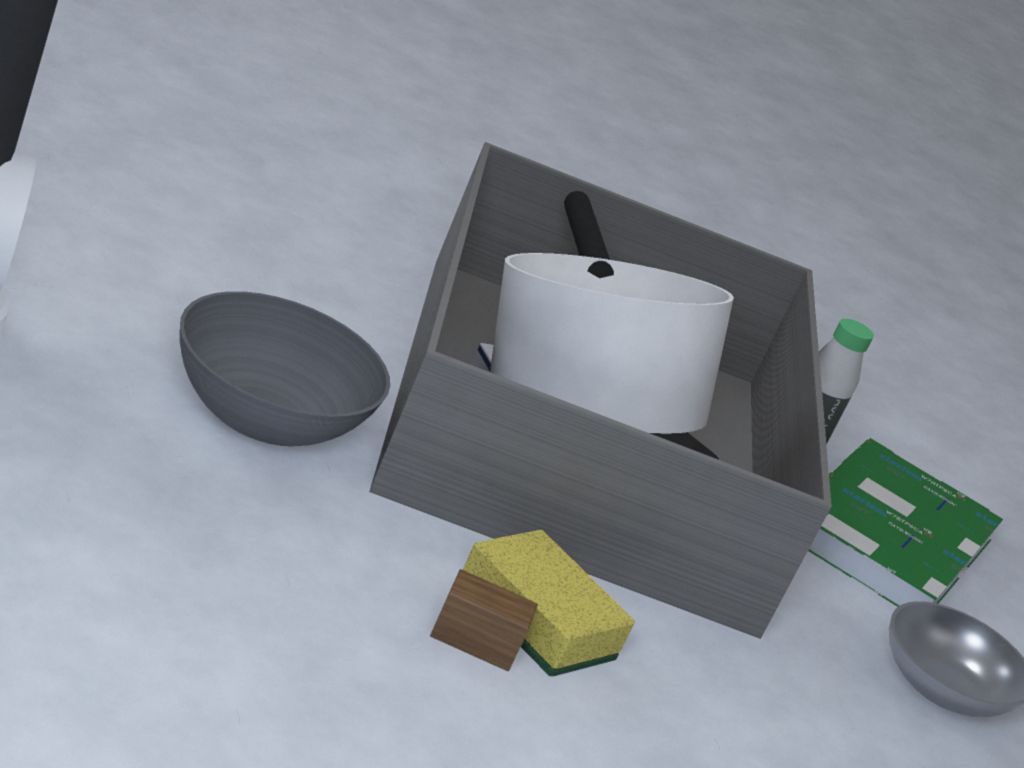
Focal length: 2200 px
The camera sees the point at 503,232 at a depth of 1.9 meters.
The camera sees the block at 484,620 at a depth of 1.4 meters.
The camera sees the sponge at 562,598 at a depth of 1.5 meters.
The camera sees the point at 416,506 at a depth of 1.6 meters.
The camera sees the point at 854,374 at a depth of 1.8 meters.
